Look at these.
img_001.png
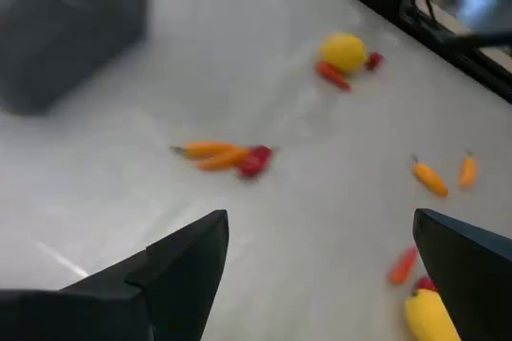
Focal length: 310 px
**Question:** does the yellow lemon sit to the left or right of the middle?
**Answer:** right

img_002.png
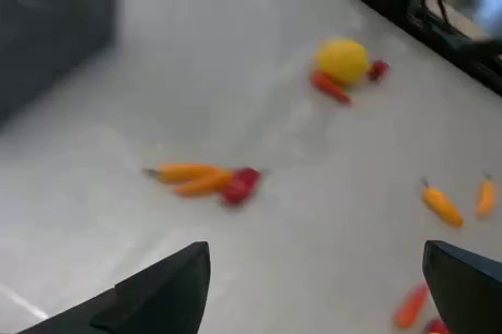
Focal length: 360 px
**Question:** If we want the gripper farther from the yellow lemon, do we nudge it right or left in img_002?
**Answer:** left

